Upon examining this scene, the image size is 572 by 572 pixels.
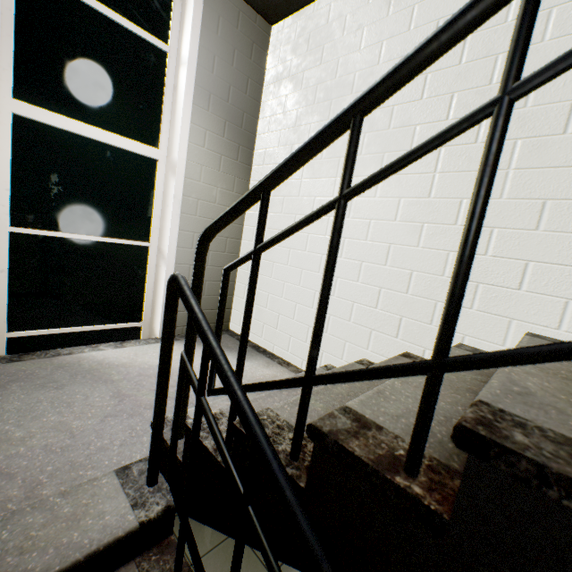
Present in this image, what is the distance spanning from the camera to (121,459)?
1360 millimetres

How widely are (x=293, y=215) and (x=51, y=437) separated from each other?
2344mm

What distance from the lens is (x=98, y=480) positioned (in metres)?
1.24

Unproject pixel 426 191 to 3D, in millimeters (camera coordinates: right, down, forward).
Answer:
(961, -644, 1952)

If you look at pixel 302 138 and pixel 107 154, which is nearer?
pixel 107 154

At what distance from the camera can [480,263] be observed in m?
1.74

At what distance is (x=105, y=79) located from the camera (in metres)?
2.30

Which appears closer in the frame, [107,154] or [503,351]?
[503,351]

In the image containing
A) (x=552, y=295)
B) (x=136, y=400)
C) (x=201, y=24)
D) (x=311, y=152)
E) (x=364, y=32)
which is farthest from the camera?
(x=201, y=24)

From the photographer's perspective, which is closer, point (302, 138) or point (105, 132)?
point (105, 132)

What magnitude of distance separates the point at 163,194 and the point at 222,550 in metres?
3.41

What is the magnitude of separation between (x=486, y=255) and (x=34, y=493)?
8.17ft

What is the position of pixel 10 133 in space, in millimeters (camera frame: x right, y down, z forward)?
(-1907, -1054, 1979)

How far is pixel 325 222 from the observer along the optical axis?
8.30ft

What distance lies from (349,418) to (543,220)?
5.27 feet

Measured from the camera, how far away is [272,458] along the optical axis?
0.73 meters

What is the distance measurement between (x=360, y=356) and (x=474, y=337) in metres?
0.81

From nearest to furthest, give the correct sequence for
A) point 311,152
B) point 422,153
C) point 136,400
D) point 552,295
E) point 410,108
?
point 422,153 < point 311,152 < point 552,295 < point 136,400 < point 410,108

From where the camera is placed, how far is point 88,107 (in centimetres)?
227

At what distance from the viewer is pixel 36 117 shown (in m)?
2.05

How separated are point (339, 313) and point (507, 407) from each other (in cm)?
184

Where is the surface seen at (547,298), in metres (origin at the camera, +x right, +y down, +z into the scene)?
(1.40, 0.07, 1.53)

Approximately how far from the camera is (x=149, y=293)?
2.89 m
